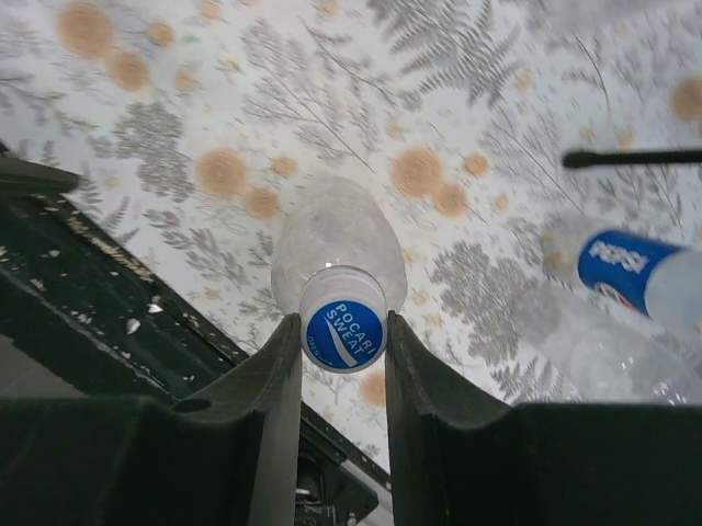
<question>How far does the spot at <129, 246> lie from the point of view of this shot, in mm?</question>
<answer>About 380mm from the camera.</answer>
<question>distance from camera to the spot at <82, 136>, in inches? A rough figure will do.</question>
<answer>Looks like 14in.</answer>
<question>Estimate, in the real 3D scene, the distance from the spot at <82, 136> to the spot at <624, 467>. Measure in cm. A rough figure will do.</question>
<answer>Straight line: 42cm.</answer>
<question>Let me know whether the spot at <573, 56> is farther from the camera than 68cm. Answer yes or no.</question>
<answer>No</answer>
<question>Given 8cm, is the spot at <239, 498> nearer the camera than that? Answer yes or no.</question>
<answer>Yes</answer>
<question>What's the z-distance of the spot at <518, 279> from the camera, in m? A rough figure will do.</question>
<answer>Estimated at 0.43m.</answer>
